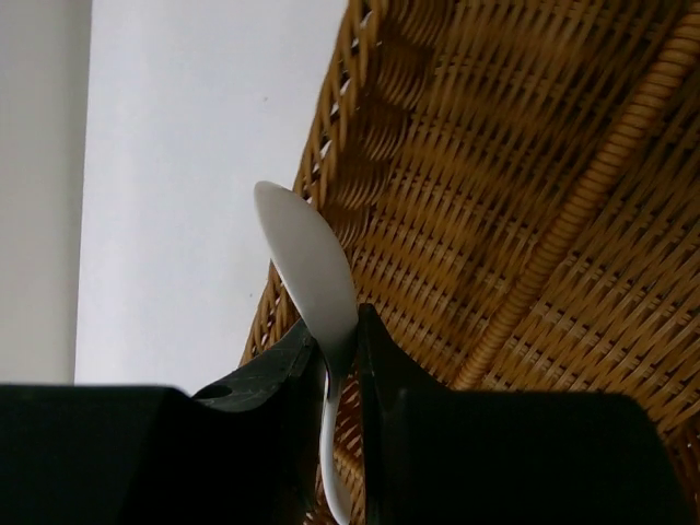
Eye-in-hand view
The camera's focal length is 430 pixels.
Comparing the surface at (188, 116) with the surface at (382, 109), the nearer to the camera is the surface at (382, 109).
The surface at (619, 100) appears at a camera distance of 16.4 cm.
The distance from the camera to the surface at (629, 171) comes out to 16.5 cm.
